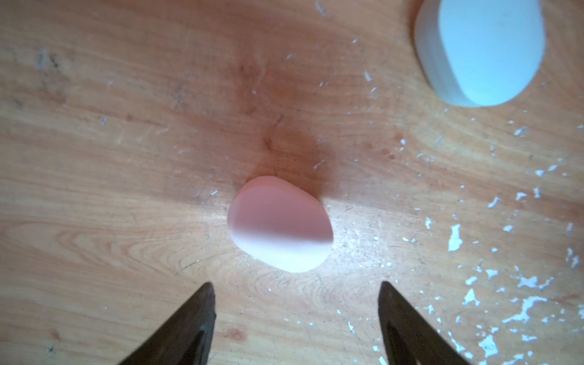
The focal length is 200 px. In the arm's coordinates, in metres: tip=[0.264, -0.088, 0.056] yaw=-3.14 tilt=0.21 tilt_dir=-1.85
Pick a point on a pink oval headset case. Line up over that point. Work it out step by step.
Pink oval headset case: pixel (280, 224)
Where the gripper would land: (293, 266)
Gap right in the image ≈ -0.007 m
Gap up in the image ≈ 0.022 m
Image right, in the arm's axes = (cos(yaw), sin(yaw)) = (cos(-3.14), sin(-3.14)) = (-1.000, -0.002)
Image up, in the arm's axes = (-sin(yaw), cos(yaw)) = (0.002, -1.000)
Move = gap right × image right + gap up × image up = -0.007 × (-1.000, -0.002) + 0.022 × (0.002, -1.000) = (0.007, -0.022) m
Goal = tip + move = (0.264, -0.088) + (0.007, -0.022) = (0.271, -0.110) m
Length of the move = √(0.007² + (-0.022)²) = 0.023 m
Lined up before the move (within 0.02 m)? 0.023 ≥ 0.02, so no
